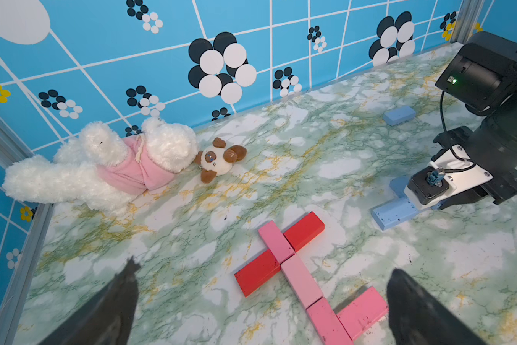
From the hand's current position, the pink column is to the right.
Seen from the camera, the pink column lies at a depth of thirty-five centimetres.
